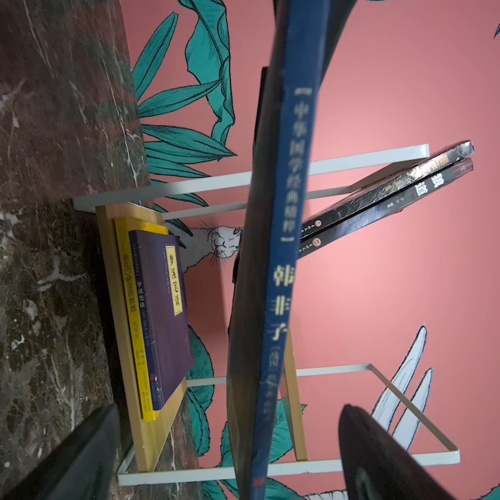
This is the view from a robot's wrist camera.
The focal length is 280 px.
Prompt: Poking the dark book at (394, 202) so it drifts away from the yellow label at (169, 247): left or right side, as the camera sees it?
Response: left

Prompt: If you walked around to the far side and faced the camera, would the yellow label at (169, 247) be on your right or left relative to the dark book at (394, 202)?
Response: right

